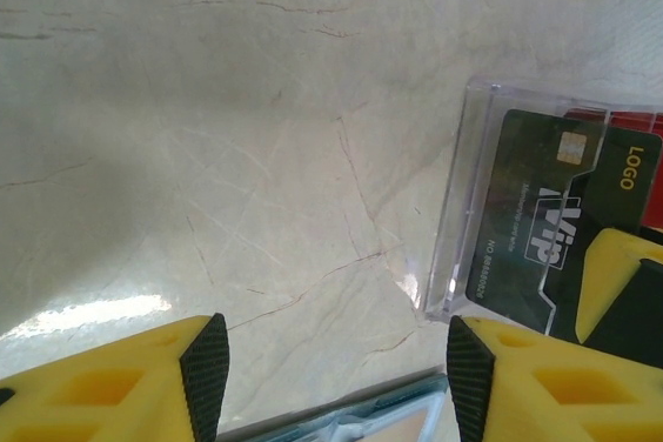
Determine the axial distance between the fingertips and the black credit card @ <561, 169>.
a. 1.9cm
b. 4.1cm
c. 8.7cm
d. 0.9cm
c

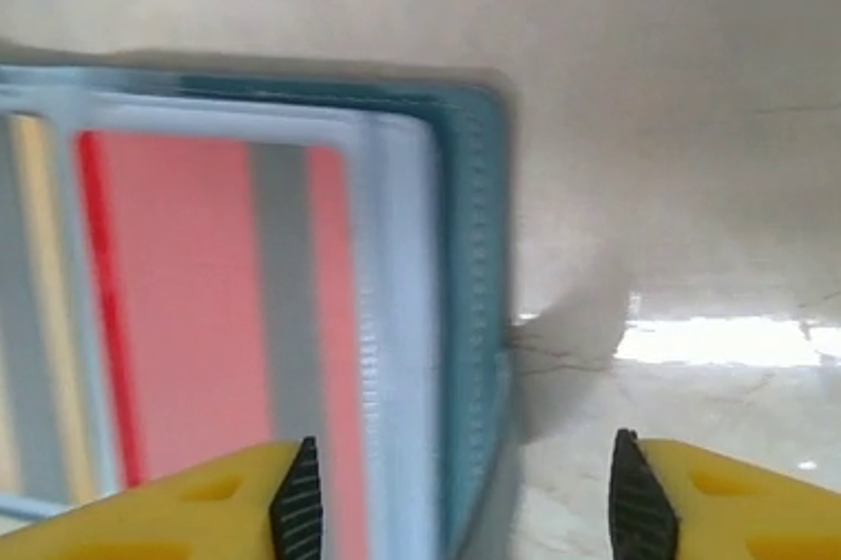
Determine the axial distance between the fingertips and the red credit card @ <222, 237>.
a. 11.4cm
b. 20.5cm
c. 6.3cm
c

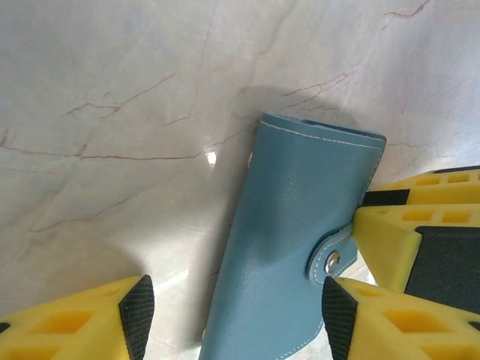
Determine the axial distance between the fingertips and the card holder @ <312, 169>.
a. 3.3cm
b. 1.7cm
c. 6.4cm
b

